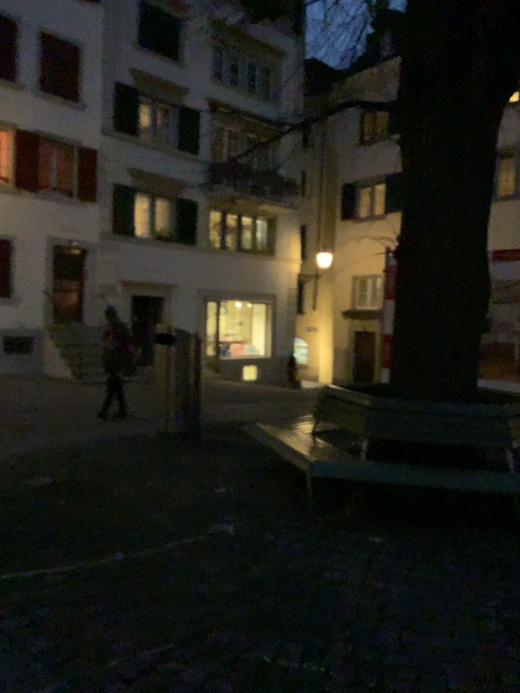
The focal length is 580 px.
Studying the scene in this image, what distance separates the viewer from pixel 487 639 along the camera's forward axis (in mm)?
2256

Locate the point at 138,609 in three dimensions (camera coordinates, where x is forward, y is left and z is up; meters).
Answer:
(2.35, 0.49, -1.09)

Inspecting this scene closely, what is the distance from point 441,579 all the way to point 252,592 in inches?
35.9

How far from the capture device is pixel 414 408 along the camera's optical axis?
3.79 m

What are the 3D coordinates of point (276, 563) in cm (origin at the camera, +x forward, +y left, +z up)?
(289, -9, -111)

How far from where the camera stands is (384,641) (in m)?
2.19

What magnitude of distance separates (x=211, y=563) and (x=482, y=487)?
5.44 ft

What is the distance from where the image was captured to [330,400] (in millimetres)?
4359

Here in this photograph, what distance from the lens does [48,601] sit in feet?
7.77

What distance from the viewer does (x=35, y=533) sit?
313cm

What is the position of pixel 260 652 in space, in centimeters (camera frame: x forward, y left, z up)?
(209, 0, -112)

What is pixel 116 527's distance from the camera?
329cm

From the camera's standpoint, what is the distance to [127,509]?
3613mm

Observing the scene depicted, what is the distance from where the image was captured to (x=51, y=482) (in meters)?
4.11
